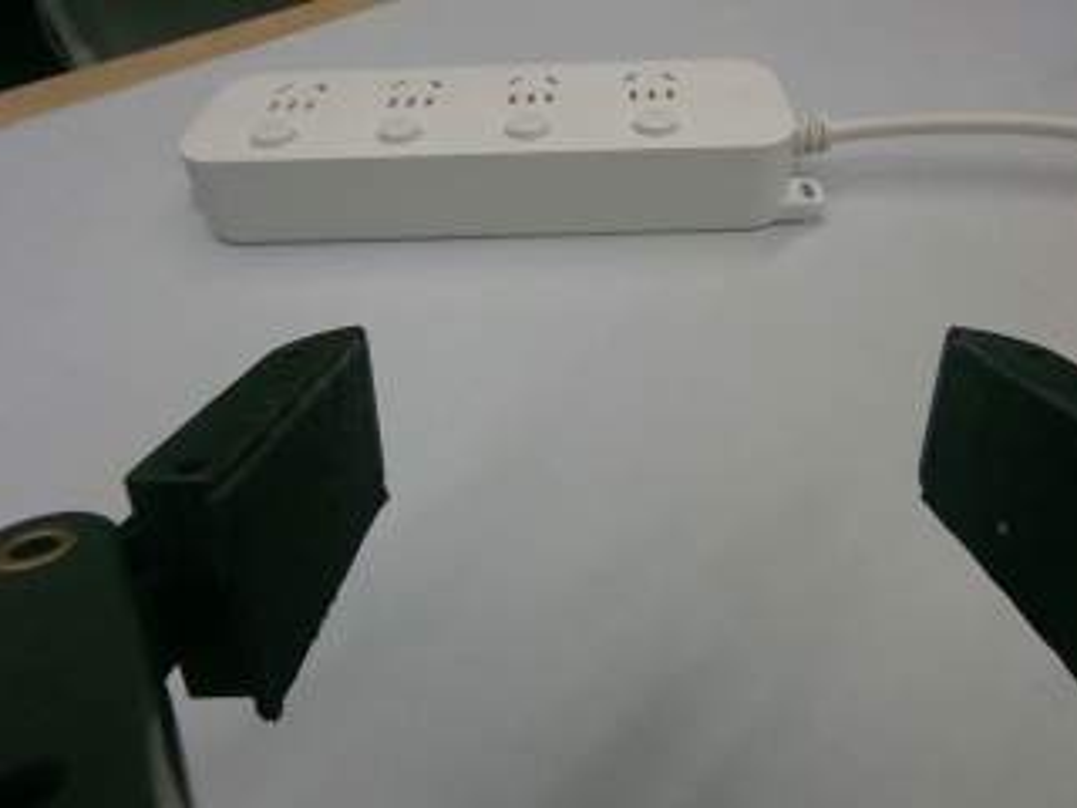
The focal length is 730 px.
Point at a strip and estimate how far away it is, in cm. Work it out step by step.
Position in the image: (496, 149)
Opposite edges: (183, 160), (792, 141)
Size in the image = sqrt((792 - 183)^2 + (160 - 141)^2) = 609 px
True size ≈ 19.6 cm
Distance from the camera = focal length * true size / size in the image = 730 * 19.6 / 609 = 23.5 cm
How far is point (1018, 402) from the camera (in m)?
0.086
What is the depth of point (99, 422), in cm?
20.1
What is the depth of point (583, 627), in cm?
15.4
